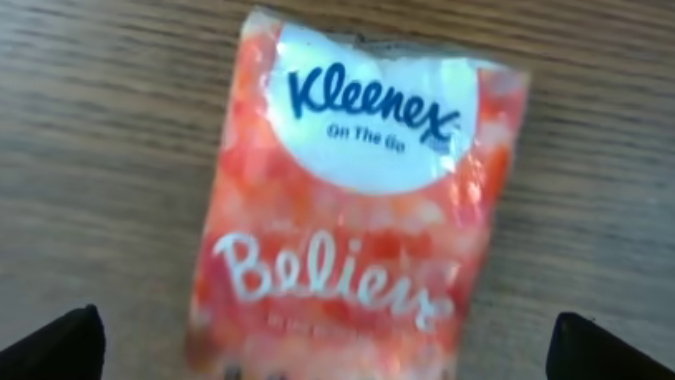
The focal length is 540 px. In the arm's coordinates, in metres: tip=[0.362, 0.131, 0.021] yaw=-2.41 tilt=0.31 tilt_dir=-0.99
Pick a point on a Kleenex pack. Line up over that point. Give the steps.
Kleenex pack: at (355, 216)
Going straight down, the gripper lands at: (323, 330)
Offset right in the picture: about 0.005 m
Offset up in the picture: about 0.021 m
Picture right, in the arm's axes = (cos(yaw), sin(yaw)) = (cos(-2.41), sin(-2.41)) = (-0.744, -0.668)
Picture up, in the arm's axes = (-sin(yaw), cos(yaw)) = (0.668, -0.744)
Move = offset right * picture right + offset up * picture up = 0.005 * (-0.744, -0.668) + 0.021 * (0.668, -0.744) = (0.010, -0.019) m
Goal = tip + move = (0.362, 0.131) + (0.010, -0.019) = (0.372, 0.112) m
Length of the move = sqrt(0.010^2 + (-0.019)^2) = 0.021 m
Lined up before moving (within 0.02 m)? 0.021 >= 0.02, so no
